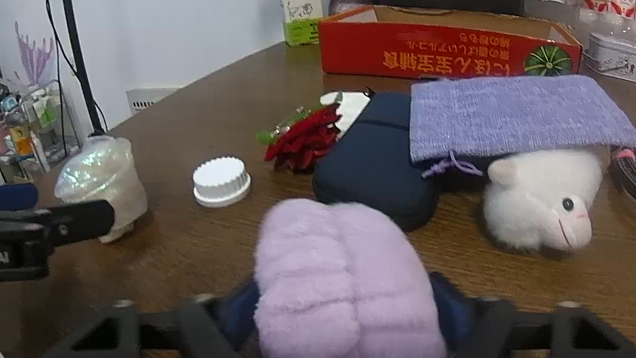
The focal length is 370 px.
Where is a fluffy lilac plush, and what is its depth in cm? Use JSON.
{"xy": [346, 309], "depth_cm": 9.4}
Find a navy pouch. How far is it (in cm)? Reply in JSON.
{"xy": [369, 167], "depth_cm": 20.9}
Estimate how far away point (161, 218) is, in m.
0.230
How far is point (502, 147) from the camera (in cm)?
18.6
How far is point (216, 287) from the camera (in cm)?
17.7
